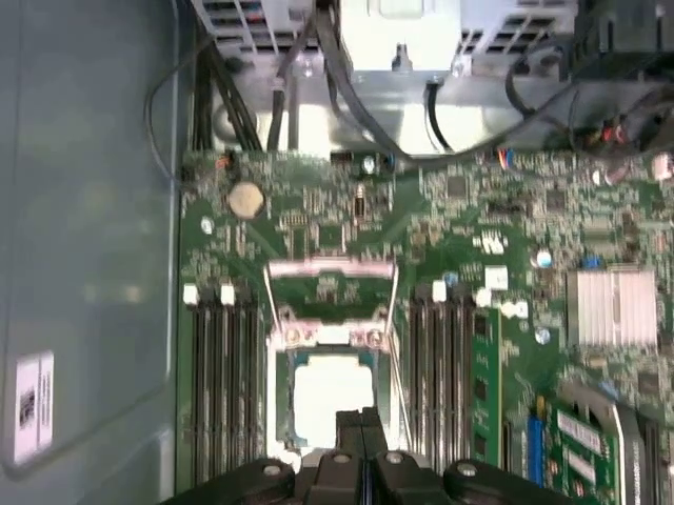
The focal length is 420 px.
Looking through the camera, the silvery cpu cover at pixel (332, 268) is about 0.233m away.
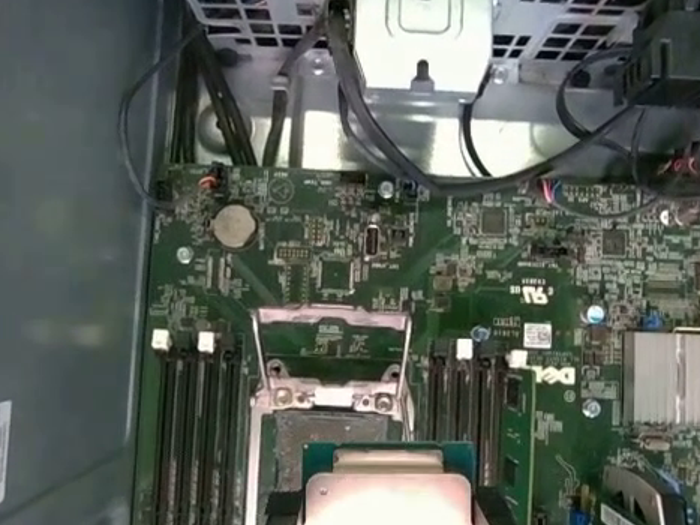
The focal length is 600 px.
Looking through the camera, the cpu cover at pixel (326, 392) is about 0.270m away.
